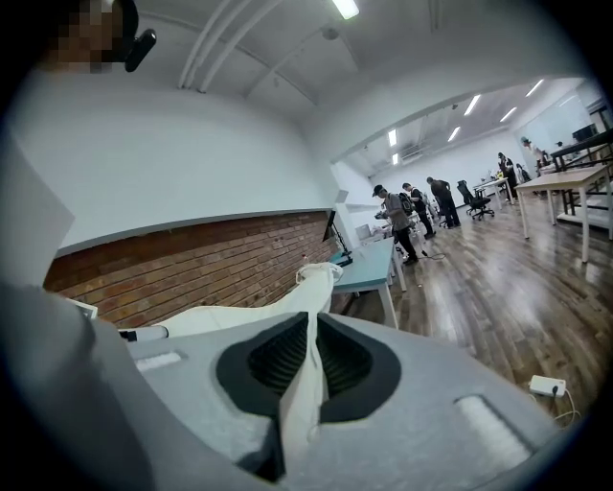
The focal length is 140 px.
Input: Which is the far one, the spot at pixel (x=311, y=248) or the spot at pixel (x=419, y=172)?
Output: The spot at pixel (x=419, y=172).
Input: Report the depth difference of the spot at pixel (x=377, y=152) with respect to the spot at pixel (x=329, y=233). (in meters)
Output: 2.54 m.
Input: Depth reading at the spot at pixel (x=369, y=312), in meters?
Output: 1.60 m.
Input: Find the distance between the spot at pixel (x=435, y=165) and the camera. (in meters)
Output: 3.50 m.
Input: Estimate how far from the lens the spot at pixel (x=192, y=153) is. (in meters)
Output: 0.73 m.
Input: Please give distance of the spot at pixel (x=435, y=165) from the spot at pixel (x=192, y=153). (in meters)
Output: 5.93 m.
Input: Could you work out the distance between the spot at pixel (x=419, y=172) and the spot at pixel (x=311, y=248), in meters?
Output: 4.81 m.
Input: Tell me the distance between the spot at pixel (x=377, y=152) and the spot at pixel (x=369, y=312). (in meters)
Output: 4.49 m.
